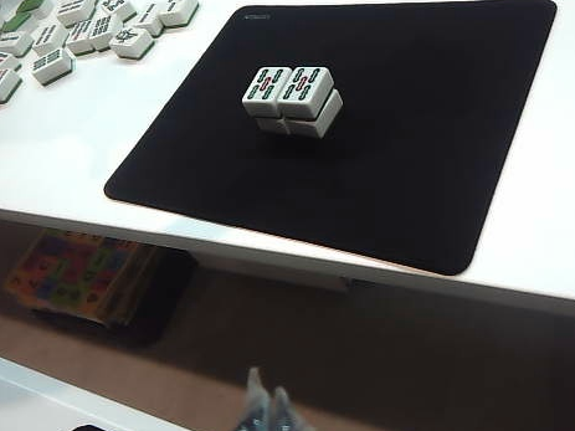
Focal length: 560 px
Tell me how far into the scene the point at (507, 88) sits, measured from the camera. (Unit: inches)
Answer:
Roughly 17.4 in from the viewpoint.
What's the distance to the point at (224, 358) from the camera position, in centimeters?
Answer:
126.2 cm from the camera.
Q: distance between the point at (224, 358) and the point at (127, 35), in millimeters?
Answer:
Best guess: 776 mm.
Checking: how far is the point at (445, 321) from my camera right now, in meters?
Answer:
1.109 m.
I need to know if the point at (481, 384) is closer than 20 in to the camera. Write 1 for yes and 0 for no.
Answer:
0
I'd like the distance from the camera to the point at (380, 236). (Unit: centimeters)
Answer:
I'd estimate 40.9 cm.
